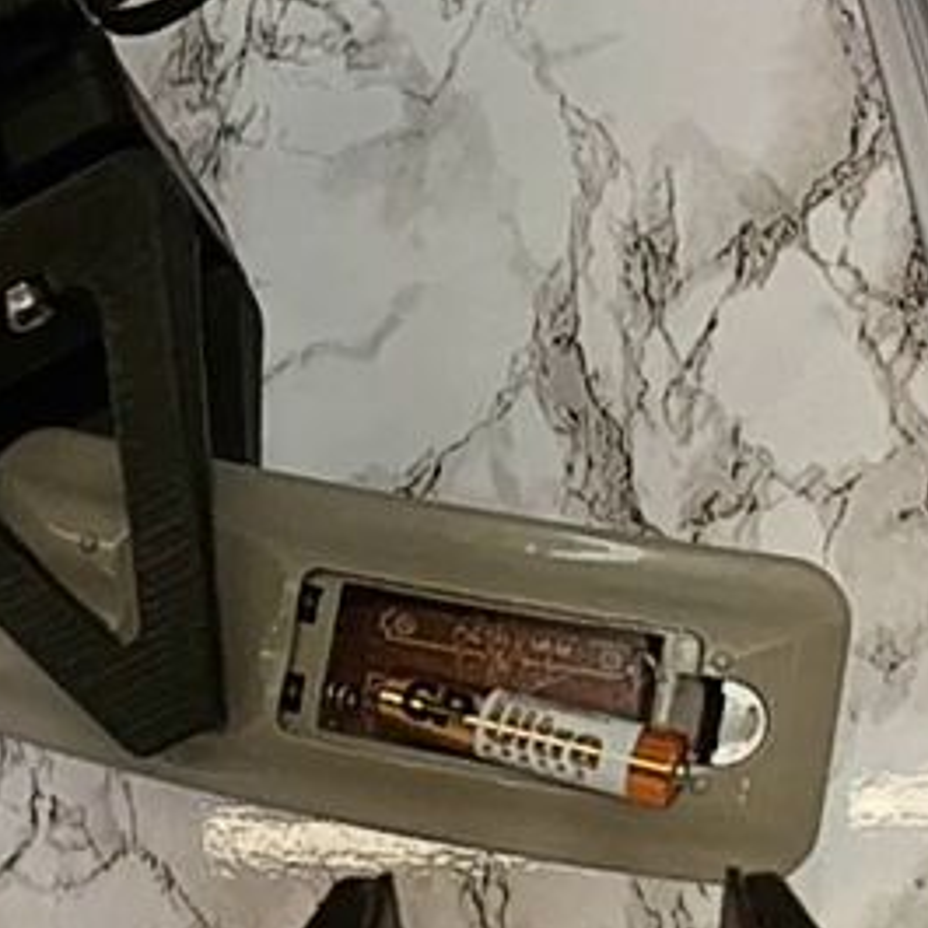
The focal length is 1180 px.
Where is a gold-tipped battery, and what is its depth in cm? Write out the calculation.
Location: (537, 737)
Opposite edges: (373, 696), (685, 775)
Apparent size = √((685 - 373)² + (775 - 696)²) = 322 px
Actual size ≈ 4.4 cm
Depth = focal length · actual size / apparent size = 1180 · 4.4 / 322 = 16.1 cm
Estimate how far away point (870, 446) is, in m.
0.260
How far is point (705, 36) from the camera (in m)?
0.322
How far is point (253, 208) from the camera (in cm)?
33.8
